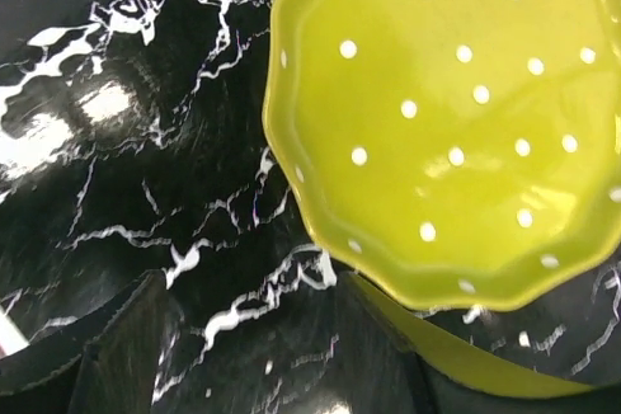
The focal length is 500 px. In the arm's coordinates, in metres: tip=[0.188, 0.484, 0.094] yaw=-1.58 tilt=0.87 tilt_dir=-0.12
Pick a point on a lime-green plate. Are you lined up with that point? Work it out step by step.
Lime-green plate: at (460, 123)
Spot straight below the gripper: (228, 259)
Error right in the picture ≈ 0.107 m
Error up in the picture ≈ 0.062 m
Picture right, in the arm's axes = (cos(yaw), sin(yaw)) = (cos(-1.58), sin(-1.58)) = (-0.009, -1.000)
Picture up, in the arm's axes = (-sin(yaw), cos(yaw)) = (1.000, -0.009)
Move = error right × picture right + error up × picture up = 0.107 × (-0.009, -1.000) + 0.062 × (1.000, -0.009) = (0.061, -0.108) m
New position = tip + move = (0.188, 0.484) + (0.061, -0.108) = (0.249, 0.376) m
Distance to move = √(0.061² + (-0.108)²) = 0.124 m
Lined up (within 0.02 m)? 0.124 ≥ 0.02, so no
